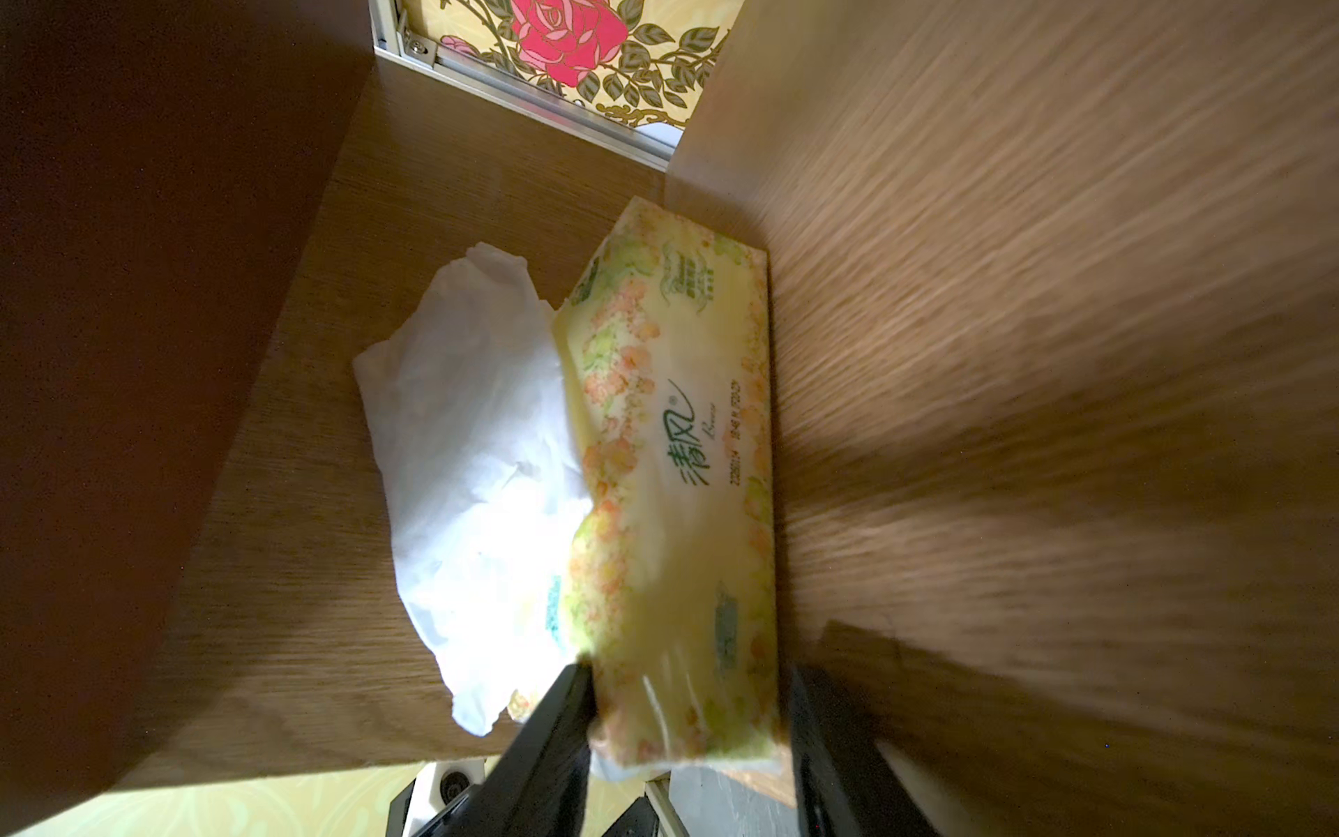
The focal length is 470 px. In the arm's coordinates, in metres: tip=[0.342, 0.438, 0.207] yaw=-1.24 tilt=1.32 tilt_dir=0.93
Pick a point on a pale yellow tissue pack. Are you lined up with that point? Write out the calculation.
Pale yellow tissue pack: pixel (674, 450)
Spot straight below the gripper: (686, 689)
Offset right in the image: about 0.005 m (as if seen from straight overhead; perspective puts the point's pixel left of the landing spot)
Offset up in the image: about 0.046 m
Image right, in the arm's axes = (cos(yaw), sin(yaw)) = (cos(-1.24), sin(-1.24)) = (0.325, -0.946)
Image up, in the arm's axes = (-sin(yaw), cos(yaw)) = (0.946, 0.325)
Move = offset right * image right + offset up * image up = 0.005 * (0.325, -0.946) + 0.046 * (0.946, 0.325) = (0.045, 0.010) m
Target = tip + move = (0.342, 0.438) + (0.045, 0.010) = (0.387, 0.448) m
Distance to move = sqrt(0.045^2 + 0.010^2) = 0.046 m
Lined up (within 0.02 m)? 0.046 >= 0.02, so no
